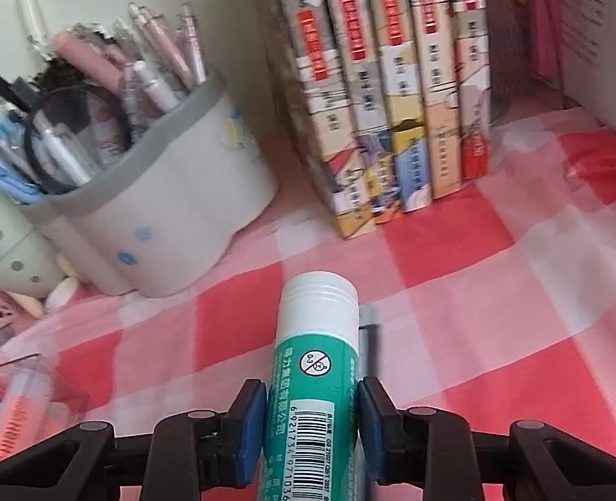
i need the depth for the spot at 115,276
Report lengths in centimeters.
roughly 29.6 cm
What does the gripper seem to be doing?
Gripping a glue stick
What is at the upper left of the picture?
It is a light grey holder filled with pens and other stationery.
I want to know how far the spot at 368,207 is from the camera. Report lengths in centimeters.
roughly 25.0 cm
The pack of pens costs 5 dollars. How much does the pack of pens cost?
5 dollars
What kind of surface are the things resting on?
They are on a surface covered with a red, pink and white checkered cloth.
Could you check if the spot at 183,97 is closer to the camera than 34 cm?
yep
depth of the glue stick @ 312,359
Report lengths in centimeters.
roughly 13.3 cm
